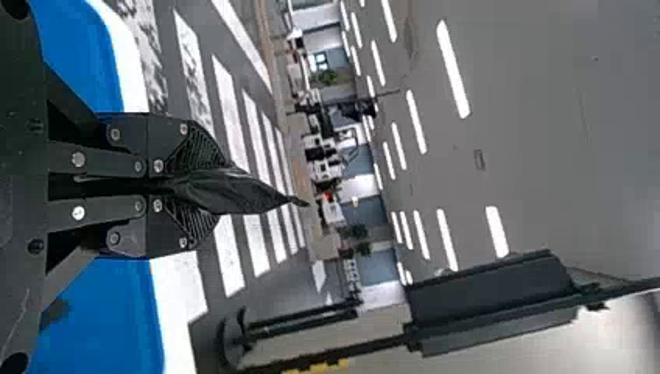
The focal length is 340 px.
(1) Camera-to-point (508, 187) range?
Solution: 349 cm
(2) Distance of point (631, 349) relative to point (508, 187)?
Solution: 176 cm
(3) Which one is more in the foreground, point (417, 195) or point (609, 348)?
Solution: Point (609, 348)
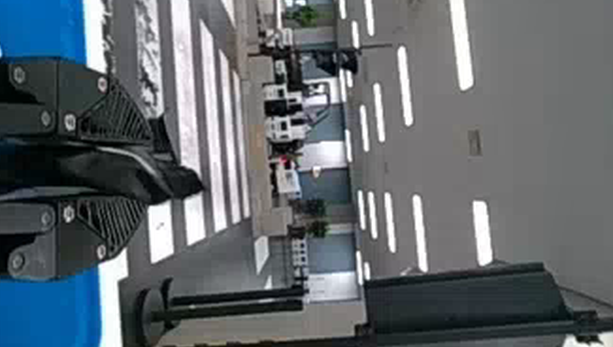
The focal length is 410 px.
(4) Camera-to-point (408, 29) range?
Solution: 592 cm
(5) Distance of point (408, 29) relative to point (347, 170)?
Solution: 573 cm
(6) Which one is more in the foreground, point (370, 21) or point (347, 170)?
Solution: Point (370, 21)
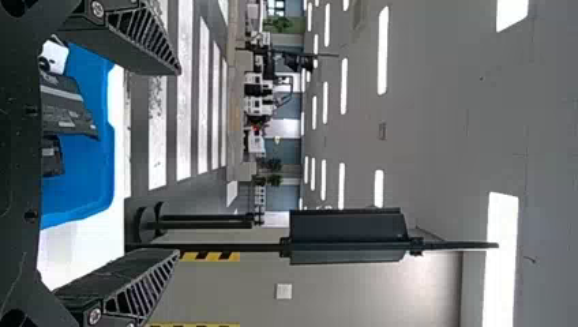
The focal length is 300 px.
(7) Camera-to-point (409, 33) range?
Solution: 345 cm
(8) Distance of point (409, 33) relative to the black packet at (67, 108)?
Solution: 381 cm
(9) Which one is more in the foreground, the black packet at (67, 108) or point (186, 52)?
Solution: The black packet at (67, 108)
